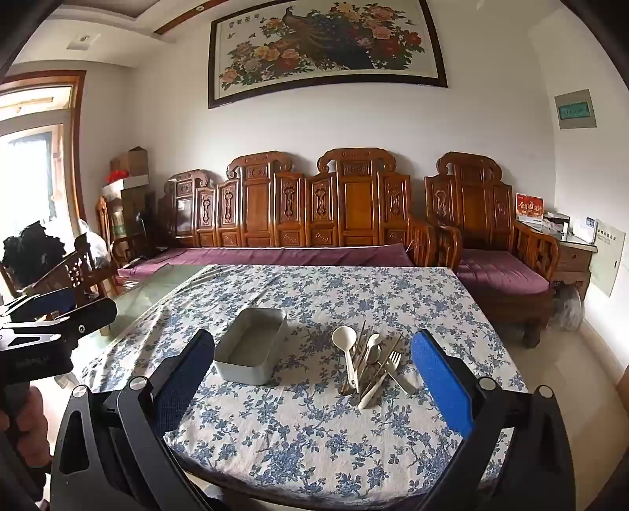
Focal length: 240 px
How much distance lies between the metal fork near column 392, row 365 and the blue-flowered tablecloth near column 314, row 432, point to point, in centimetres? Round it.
21 centimetres
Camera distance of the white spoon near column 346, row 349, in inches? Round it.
20 inches
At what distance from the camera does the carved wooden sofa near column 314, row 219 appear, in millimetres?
1582 millimetres
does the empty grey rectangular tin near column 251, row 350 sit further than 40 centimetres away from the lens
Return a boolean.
True
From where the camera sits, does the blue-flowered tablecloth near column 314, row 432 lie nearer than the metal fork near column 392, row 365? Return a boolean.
True
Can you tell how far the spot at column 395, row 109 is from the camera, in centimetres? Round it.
131 centimetres
